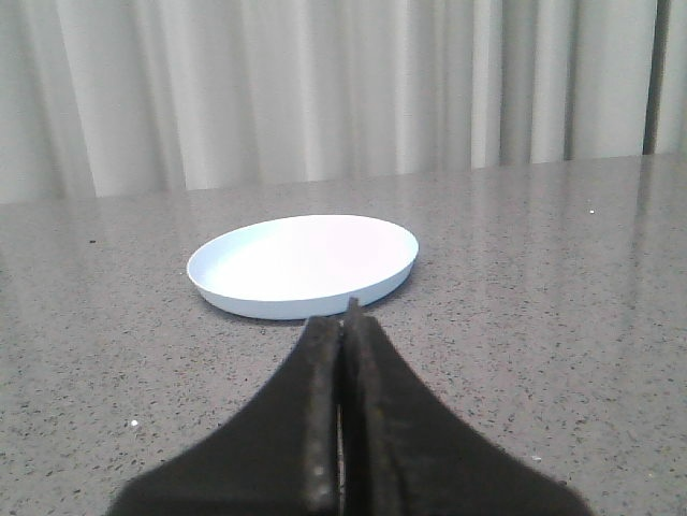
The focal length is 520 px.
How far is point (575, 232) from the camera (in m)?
0.475
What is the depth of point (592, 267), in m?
0.402
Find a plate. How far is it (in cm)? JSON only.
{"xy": [303, 263], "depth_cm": 45.0}
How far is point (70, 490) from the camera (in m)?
0.227
